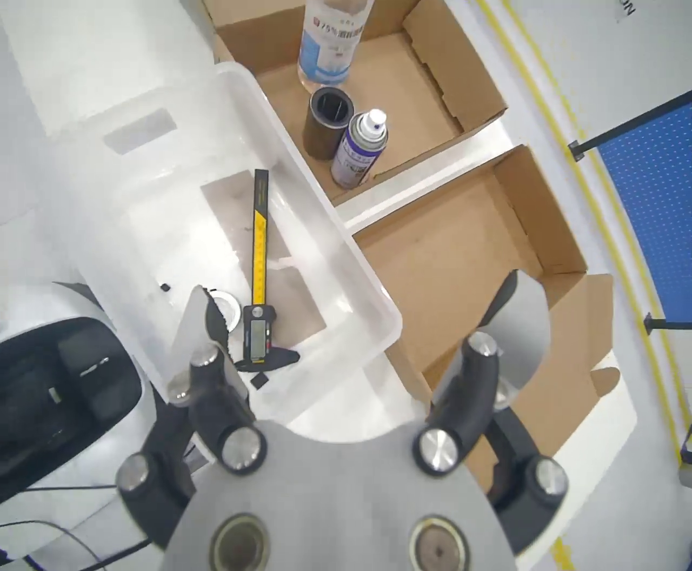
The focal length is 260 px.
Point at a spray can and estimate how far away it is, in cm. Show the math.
Pixel: (364, 141)
Endpoints: (342, 139), (378, 157)
Size in pixels = √((378 − 342)² + (157 − 139)²) = 40 px
True size ≈ 4.1 cm
Distance from the camera = focal length × true size / size in pixels = 260 × 4.1 / 40 = 26.6 cm
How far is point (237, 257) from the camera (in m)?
0.298
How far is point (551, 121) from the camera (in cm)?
170.1
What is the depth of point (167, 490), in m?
0.062
